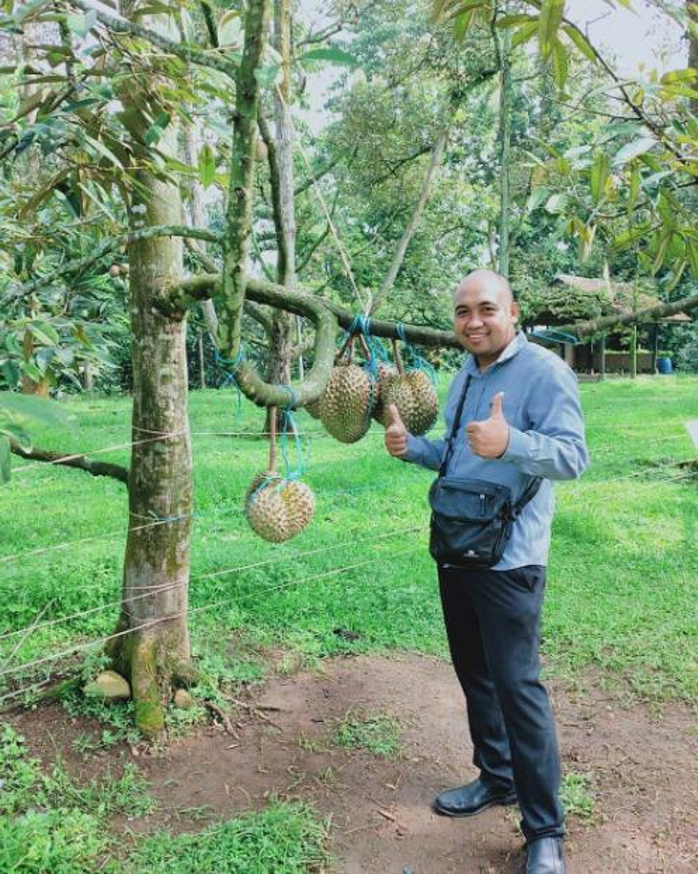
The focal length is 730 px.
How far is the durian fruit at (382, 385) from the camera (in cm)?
224.2
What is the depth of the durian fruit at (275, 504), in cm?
216.0
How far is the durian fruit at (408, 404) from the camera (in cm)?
219.5
